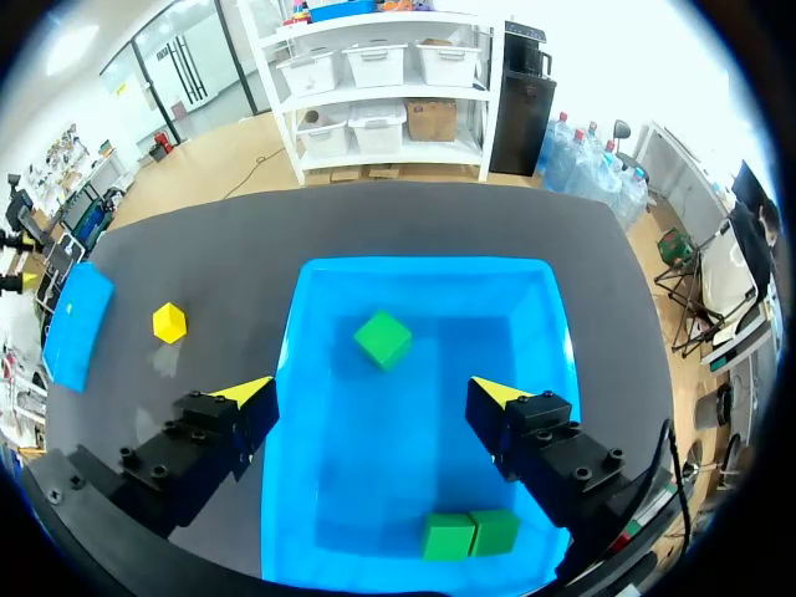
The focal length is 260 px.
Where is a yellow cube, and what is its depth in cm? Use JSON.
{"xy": [169, 323], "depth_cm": 21.2}
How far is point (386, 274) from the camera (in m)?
0.17
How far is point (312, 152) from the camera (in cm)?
131.2
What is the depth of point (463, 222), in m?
0.27
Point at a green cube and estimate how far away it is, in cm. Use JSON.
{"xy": [382, 336], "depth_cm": 18.4}
